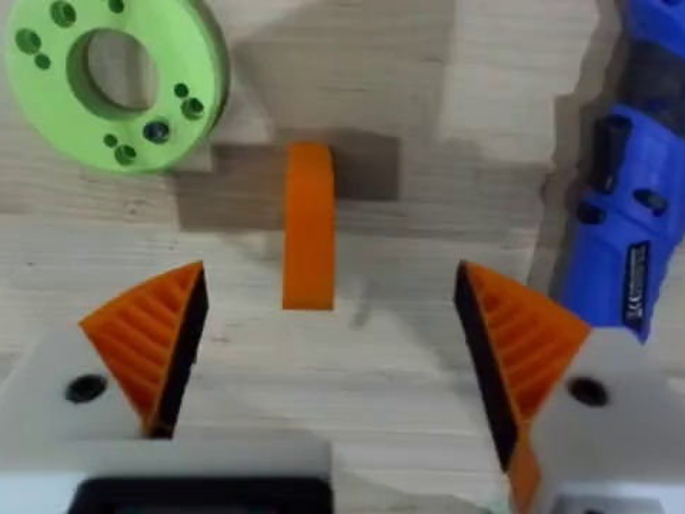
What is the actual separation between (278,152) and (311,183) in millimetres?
53

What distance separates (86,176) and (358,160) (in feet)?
0.446

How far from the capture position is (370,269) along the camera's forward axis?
0.291 m

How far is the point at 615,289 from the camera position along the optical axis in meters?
0.257

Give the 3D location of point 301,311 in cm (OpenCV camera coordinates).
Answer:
(-2.4, 3.2, 30.2)

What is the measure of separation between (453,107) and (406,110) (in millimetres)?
23

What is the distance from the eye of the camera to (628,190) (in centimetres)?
23.8

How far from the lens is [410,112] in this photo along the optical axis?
0.823 feet

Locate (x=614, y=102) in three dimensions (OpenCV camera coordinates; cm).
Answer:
(12.0, -6.9, 23.5)

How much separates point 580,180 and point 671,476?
7.89 inches

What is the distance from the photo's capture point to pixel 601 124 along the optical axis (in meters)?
0.237

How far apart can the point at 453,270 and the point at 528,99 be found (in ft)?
0.320

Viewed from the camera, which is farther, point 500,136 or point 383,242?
point 383,242

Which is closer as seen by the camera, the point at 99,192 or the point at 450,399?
the point at 99,192

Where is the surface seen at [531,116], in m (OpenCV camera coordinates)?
(0.091, -0.068, 0.256)

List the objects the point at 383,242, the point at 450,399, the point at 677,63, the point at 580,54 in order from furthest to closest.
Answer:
the point at 450,399 > the point at 383,242 > the point at 580,54 > the point at 677,63

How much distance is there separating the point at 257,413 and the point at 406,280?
0.437 ft

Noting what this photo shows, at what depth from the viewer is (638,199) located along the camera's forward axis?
0.238 m

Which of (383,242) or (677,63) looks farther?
(383,242)

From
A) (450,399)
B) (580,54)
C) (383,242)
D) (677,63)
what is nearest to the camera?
(677,63)

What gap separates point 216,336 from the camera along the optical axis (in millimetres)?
306

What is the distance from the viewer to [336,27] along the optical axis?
23.1 cm

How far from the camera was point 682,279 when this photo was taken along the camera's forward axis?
1.008 feet
